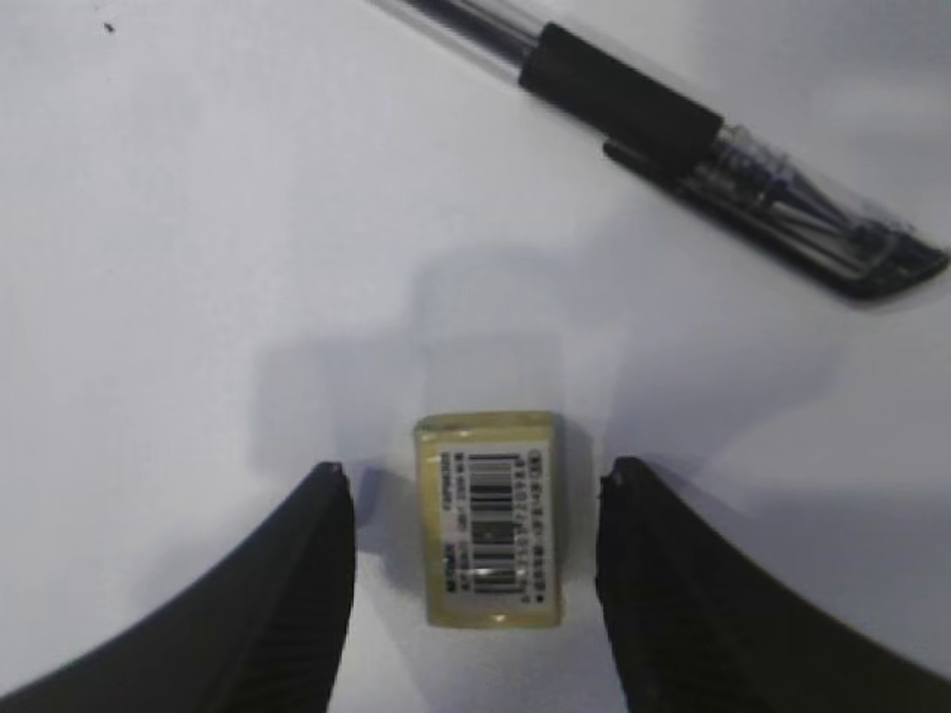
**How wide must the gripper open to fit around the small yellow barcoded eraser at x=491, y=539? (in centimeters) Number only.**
2.2

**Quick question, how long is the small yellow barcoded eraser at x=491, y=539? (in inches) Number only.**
1.3

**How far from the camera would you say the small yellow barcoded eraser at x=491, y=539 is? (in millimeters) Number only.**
114

